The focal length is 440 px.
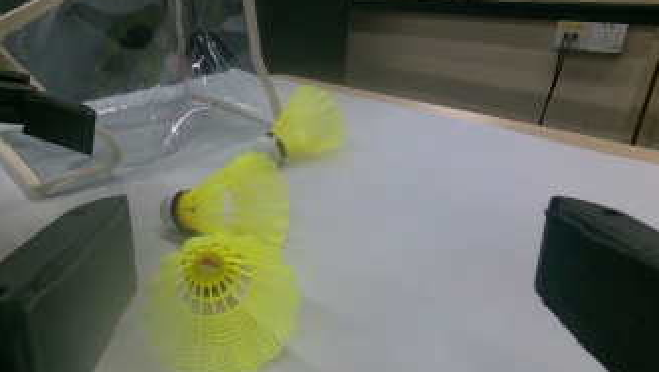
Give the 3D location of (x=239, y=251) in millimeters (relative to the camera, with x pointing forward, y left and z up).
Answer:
(195, 41, -30)

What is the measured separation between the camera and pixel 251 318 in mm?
206

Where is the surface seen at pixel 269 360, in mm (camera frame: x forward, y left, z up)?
(194, 27, -78)

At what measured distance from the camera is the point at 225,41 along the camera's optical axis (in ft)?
1.304

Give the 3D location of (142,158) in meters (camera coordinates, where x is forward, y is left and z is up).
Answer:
(0.389, 0.171, 0.025)

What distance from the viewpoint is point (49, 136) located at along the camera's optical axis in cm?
21.6

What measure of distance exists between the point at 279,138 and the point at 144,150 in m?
0.135

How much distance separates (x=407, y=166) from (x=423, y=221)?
89mm

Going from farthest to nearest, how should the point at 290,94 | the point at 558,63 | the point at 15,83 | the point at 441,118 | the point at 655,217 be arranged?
the point at 558,63, the point at 290,94, the point at 441,118, the point at 655,217, the point at 15,83

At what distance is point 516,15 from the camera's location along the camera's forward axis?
4.959ft

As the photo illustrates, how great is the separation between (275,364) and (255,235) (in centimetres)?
9.8

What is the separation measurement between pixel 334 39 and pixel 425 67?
0.496 meters

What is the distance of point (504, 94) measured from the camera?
1621 mm

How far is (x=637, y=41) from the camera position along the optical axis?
52.98 inches

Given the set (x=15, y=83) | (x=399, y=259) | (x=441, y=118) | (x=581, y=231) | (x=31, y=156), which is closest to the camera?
(x=581, y=231)

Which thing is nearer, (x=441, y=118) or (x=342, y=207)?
(x=342, y=207)

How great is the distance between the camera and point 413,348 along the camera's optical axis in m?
0.203

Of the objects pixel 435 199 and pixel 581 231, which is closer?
pixel 581 231

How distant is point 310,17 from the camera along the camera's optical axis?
52.00 inches

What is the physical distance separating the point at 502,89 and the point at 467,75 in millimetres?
136

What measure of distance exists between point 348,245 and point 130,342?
135 millimetres

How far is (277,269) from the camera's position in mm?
190
